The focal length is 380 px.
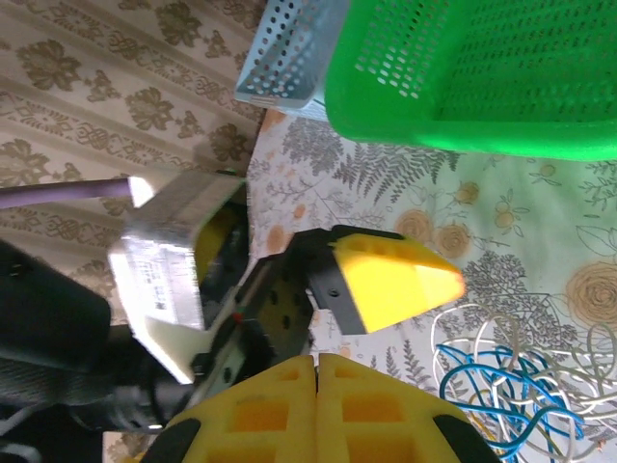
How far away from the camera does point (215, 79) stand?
2.078 feet

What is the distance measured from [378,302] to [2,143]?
55.5 cm

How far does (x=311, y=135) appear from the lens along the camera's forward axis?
1.610 feet

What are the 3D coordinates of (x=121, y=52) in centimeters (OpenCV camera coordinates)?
(-27.9, -26.3, 54.9)

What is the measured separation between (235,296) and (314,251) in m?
0.046

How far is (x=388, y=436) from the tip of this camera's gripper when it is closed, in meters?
0.036

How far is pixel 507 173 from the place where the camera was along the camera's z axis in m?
0.275

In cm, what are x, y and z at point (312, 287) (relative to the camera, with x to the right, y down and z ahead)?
(0.1, 3.0, 19.9)

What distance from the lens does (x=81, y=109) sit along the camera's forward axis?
534mm

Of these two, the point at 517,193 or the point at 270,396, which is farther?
the point at 517,193

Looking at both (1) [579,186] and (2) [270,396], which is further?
(1) [579,186]

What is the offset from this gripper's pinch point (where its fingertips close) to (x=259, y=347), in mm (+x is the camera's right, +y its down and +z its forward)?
(-23, 13, 65)

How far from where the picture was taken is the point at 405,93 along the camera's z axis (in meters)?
0.335

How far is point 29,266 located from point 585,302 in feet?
0.933

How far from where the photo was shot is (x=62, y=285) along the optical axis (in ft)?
0.520

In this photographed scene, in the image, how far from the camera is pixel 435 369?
28.0 centimetres

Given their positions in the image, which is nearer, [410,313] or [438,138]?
[410,313]

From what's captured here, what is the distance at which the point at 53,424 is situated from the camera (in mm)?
176

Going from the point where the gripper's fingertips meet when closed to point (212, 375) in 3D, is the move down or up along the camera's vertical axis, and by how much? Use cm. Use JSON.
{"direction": "down", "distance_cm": 2.0}

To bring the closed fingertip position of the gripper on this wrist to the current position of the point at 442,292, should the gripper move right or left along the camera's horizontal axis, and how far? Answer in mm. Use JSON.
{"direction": "right", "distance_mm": 61}

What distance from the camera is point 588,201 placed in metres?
0.231

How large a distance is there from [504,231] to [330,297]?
14.8cm

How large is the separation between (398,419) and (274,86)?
528mm

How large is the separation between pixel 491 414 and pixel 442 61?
0.288 meters

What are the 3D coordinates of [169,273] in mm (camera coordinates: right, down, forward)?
(-41, 12, 109)

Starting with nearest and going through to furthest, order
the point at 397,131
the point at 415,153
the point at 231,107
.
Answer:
the point at 397,131 < the point at 415,153 < the point at 231,107

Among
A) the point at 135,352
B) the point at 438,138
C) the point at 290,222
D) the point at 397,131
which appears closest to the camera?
the point at 135,352
